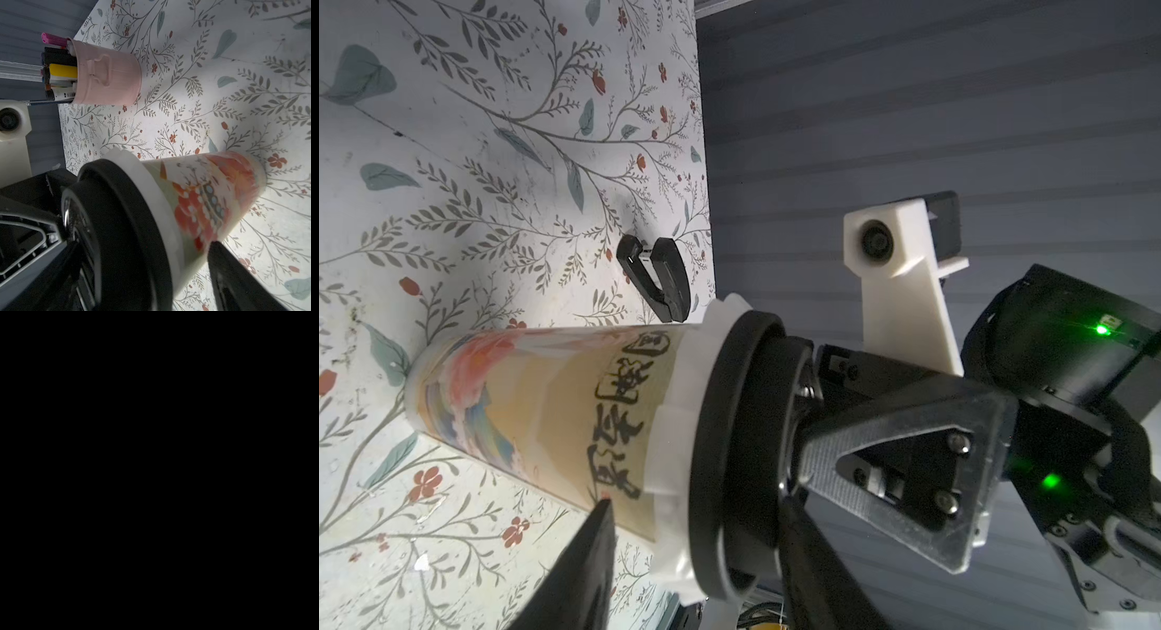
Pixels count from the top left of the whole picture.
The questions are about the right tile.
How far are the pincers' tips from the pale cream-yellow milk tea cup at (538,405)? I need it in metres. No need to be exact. Something like 0.06 m.
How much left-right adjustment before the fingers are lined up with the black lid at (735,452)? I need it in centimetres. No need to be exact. About 1 cm right, I think.
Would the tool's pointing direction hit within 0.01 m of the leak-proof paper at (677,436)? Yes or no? no
